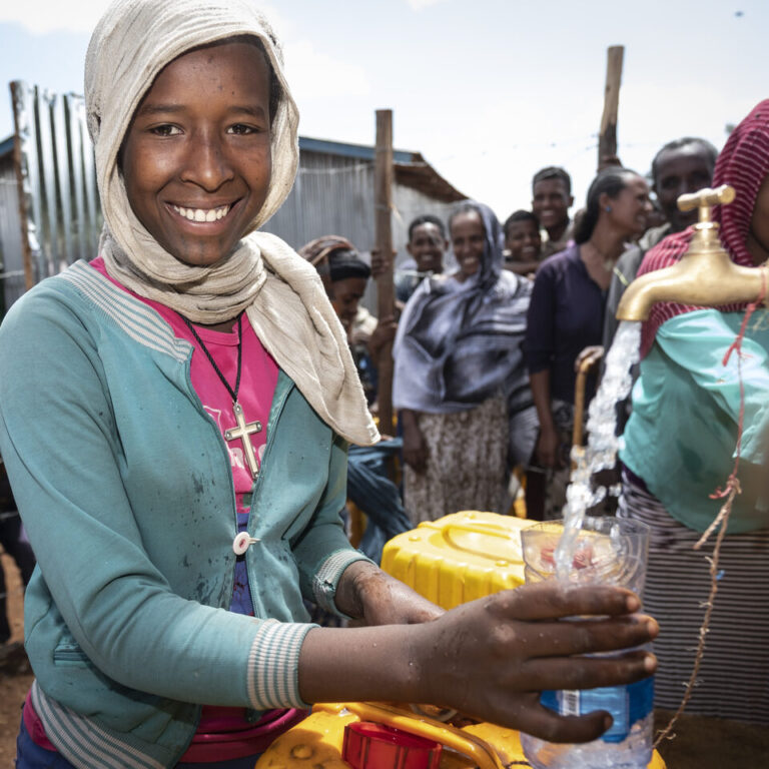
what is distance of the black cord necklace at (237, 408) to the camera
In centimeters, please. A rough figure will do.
roughly 106 cm
